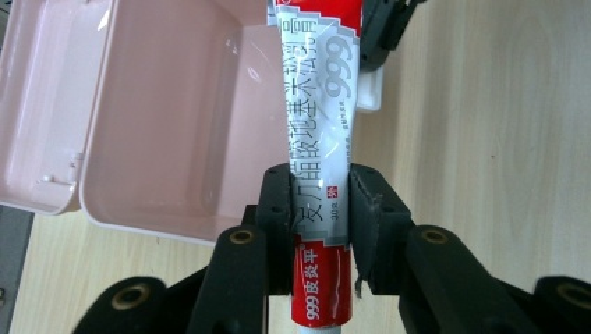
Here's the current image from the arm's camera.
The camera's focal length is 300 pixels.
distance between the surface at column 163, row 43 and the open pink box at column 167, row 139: 0.082 meters.
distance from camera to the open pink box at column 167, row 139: 0.270 meters.
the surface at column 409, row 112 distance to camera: 0.265 meters.
